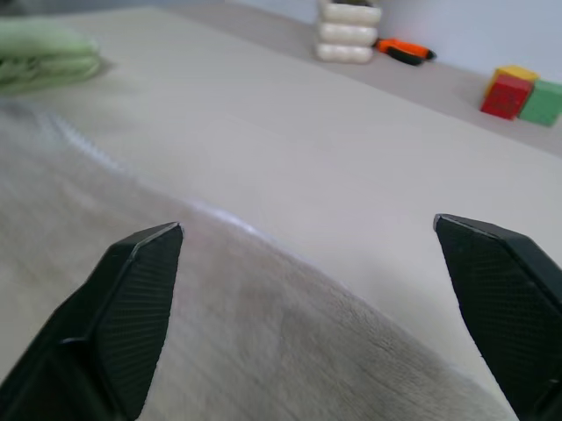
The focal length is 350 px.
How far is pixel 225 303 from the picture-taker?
186mm

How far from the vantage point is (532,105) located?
1.326 ft

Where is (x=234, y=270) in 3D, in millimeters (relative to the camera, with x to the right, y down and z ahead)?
(-25, 35, 202)

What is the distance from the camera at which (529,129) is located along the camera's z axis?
392 mm

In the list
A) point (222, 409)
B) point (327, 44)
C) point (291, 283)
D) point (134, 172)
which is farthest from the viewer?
point (327, 44)

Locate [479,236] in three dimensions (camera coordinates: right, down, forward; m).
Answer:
(0.046, 0.006, 0.080)

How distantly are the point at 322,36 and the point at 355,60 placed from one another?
2.50 inches

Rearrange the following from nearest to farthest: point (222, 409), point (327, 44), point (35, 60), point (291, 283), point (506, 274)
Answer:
point (506, 274) < point (222, 409) < point (291, 283) < point (35, 60) < point (327, 44)

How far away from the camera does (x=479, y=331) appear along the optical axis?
7.9 centimetres

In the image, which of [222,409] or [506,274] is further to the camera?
[222,409]

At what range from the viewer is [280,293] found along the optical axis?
19.2cm

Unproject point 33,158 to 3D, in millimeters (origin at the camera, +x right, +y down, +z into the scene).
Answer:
(-194, -42, 271)

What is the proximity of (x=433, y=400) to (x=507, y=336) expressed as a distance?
10.4 cm

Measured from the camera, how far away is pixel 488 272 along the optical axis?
7.6cm

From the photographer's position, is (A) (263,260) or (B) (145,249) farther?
(A) (263,260)

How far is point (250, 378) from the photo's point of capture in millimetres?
156

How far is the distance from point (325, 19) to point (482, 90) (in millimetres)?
239

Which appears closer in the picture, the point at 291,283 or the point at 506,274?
the point at 506,274

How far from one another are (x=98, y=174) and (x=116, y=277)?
0.740 ft

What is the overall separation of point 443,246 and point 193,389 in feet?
0.398

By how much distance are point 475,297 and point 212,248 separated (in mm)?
159

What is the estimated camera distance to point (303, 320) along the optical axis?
7.10 inches

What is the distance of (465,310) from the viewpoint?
0.085m
